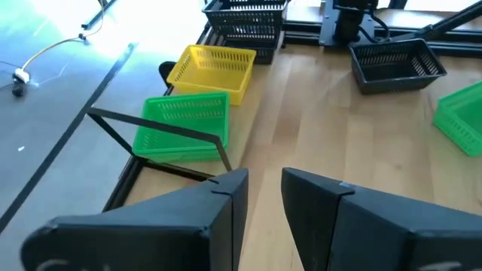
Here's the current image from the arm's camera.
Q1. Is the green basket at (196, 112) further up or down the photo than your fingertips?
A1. Up

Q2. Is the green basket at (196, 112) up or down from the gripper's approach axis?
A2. Down

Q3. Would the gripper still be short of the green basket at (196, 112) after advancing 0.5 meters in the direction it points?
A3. No

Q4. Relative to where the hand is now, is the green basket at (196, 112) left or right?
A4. Left

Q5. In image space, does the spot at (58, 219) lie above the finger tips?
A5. No

